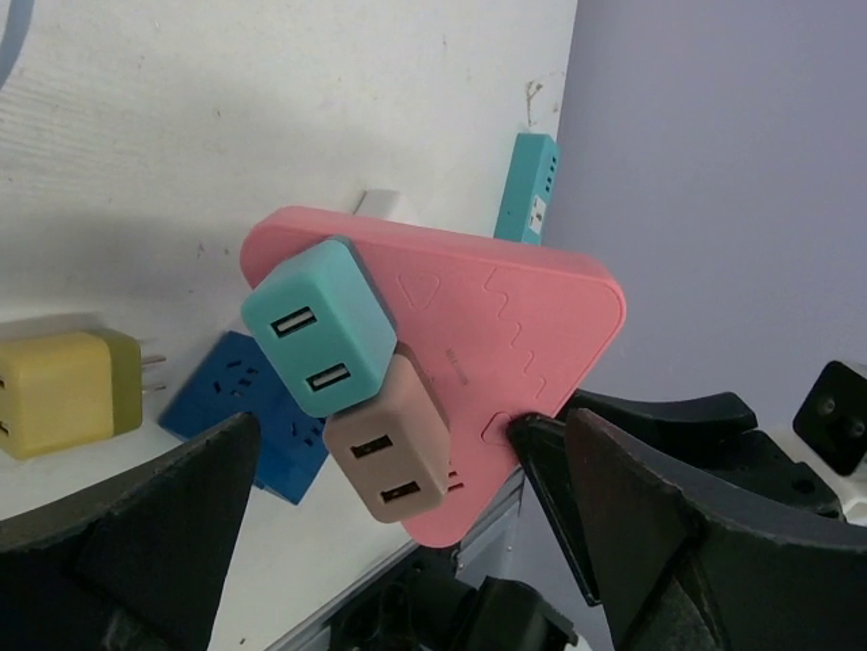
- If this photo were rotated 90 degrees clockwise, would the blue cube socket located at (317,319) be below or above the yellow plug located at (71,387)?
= below
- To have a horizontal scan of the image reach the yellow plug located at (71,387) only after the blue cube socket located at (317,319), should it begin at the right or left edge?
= right
